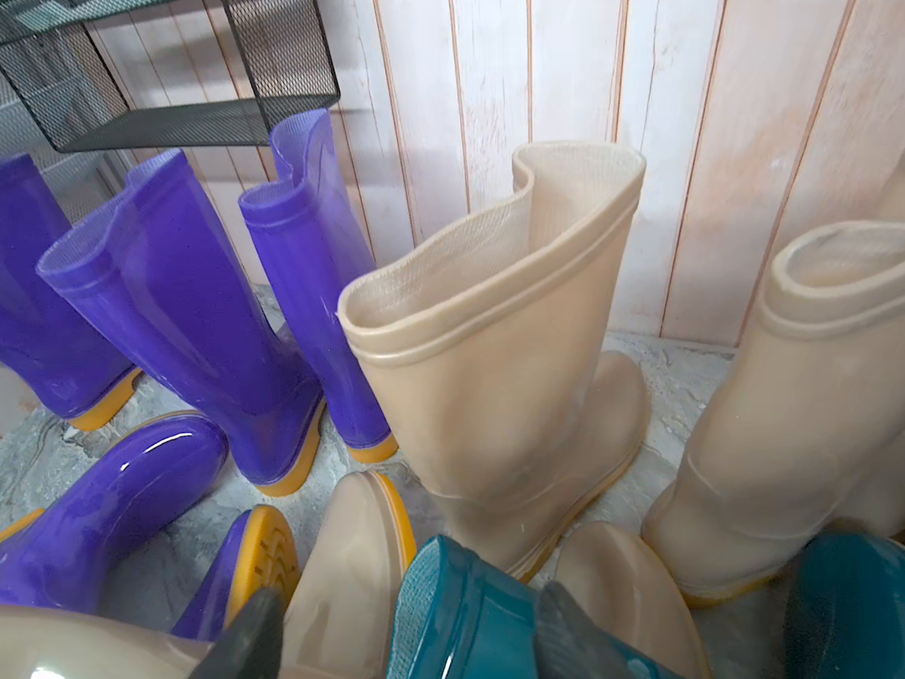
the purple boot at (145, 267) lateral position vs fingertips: 19.2 cm left
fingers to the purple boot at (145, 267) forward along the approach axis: 25.4 cm
